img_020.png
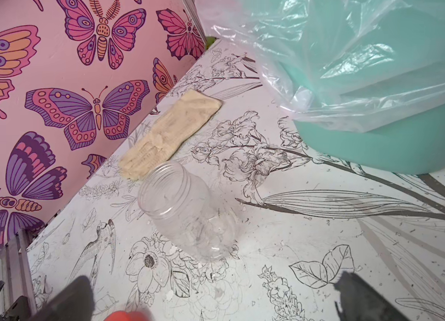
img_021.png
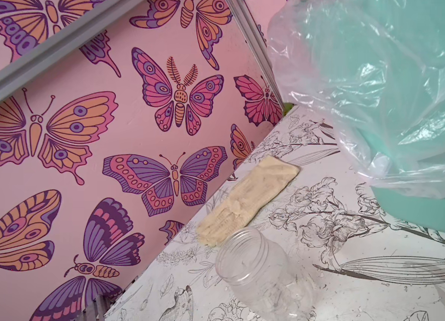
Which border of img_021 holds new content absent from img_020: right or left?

left

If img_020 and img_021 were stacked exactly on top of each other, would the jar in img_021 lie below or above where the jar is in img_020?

below

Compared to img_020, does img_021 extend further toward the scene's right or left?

left

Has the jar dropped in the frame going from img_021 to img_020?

no

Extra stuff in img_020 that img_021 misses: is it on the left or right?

right

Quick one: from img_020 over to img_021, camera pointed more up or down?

up

